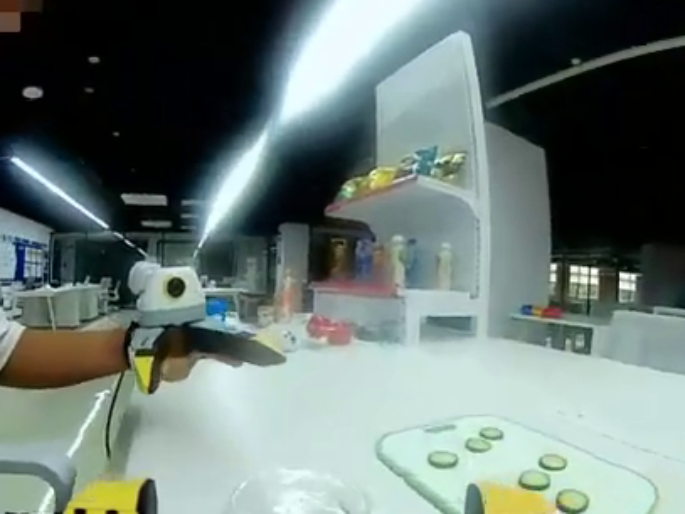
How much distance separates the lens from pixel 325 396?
0.52m

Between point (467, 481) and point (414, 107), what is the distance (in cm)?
165.0

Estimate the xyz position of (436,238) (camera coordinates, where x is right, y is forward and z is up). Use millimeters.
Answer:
(373, 1380, 80)

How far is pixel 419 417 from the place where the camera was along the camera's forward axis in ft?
1.45

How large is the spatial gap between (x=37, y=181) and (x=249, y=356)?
19.831 feet

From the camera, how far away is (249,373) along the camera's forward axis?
2.066 ft

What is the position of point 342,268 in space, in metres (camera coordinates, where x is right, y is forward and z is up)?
(0.000, 1.588, -0.052)

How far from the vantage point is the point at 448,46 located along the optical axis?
4.508ft

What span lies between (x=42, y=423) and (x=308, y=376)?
7.699 ft

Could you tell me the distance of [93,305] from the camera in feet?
18.14

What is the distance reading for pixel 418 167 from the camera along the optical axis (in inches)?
47.18

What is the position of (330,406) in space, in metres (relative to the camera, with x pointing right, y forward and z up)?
(-0.015, 0.471, -0.211)

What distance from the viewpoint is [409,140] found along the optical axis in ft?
5.34

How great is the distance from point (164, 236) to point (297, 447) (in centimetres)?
705.4

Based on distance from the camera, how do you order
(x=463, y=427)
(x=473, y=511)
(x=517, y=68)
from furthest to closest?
(x=517, y=68), (x=463, y=427), (x=473, y=511)

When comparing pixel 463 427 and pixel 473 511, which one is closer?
pixel 473 511

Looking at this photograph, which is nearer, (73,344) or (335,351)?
(73,344)

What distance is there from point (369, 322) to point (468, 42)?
1299mm

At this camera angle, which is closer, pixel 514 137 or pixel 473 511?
pixel 473 511

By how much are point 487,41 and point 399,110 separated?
157.4cm

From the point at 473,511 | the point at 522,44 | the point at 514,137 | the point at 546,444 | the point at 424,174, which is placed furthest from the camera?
the point at 514,137

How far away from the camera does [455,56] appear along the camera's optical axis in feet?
4.39

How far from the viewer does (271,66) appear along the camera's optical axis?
2887mm
